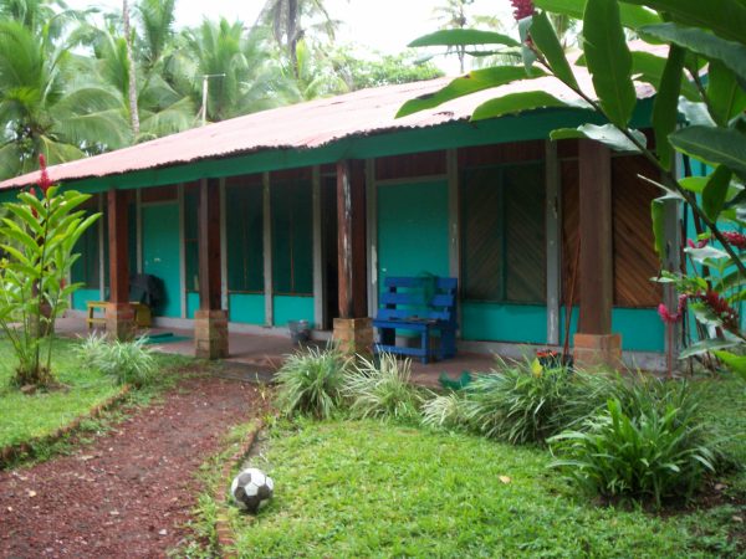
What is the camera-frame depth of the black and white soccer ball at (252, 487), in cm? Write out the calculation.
Edge pixels: (252, 467), (252, 512)
Real size across the view ≈ 27.3 cm
Size in the image = 512 − 467 = 45 px
Focal length ≈ 750 px
Depth = focal length × real size ÷ size in the image = 750 × 27.3 ÷ 45 = 455.0 cm
